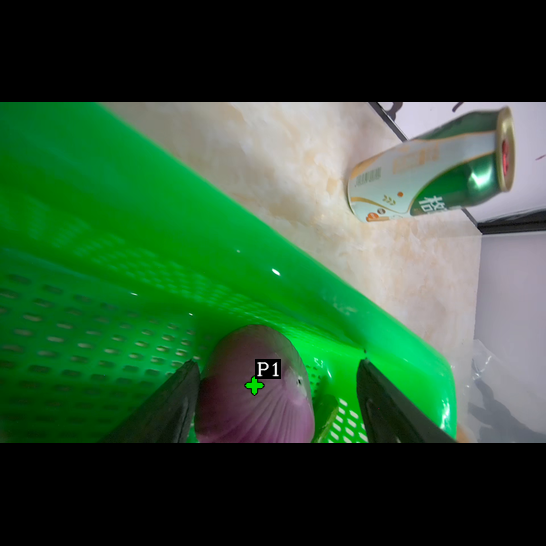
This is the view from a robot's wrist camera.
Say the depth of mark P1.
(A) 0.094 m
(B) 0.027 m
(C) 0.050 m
A
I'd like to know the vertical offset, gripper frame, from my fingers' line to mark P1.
down: 0.005 m
